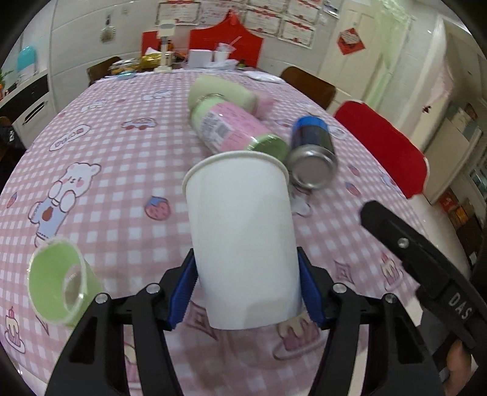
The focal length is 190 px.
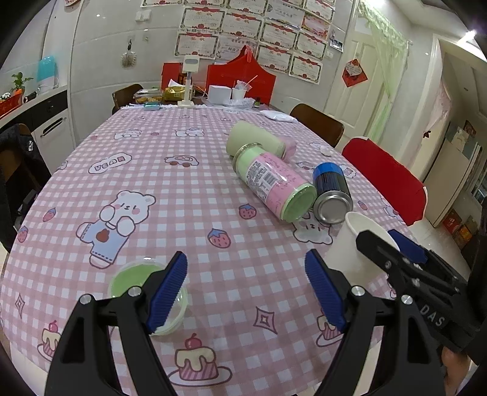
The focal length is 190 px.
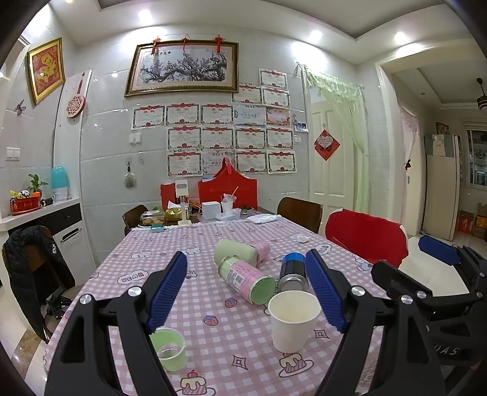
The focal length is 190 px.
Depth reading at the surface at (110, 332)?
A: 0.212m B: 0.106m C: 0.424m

A

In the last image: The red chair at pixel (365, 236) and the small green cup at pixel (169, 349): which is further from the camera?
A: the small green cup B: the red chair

B

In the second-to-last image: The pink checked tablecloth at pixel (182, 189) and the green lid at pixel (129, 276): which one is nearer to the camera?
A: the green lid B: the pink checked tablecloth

A

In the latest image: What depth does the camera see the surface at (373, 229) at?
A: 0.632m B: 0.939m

A

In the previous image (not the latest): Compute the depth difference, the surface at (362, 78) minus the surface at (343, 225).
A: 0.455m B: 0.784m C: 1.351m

C

